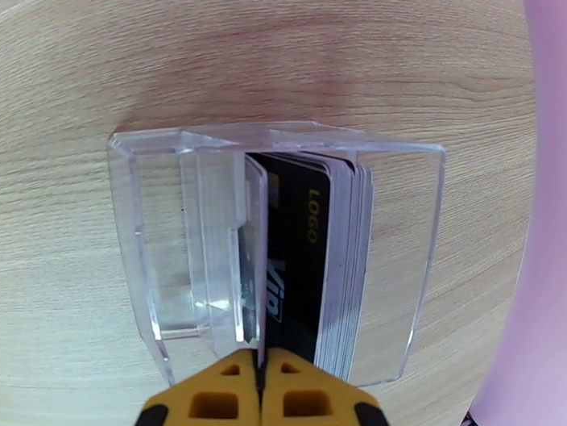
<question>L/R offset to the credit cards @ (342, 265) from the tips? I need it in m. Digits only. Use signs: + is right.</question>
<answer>+0.021</answer>
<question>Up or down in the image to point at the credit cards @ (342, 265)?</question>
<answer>up</answer>
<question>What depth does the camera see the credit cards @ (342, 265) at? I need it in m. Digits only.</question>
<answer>0.092</answer>
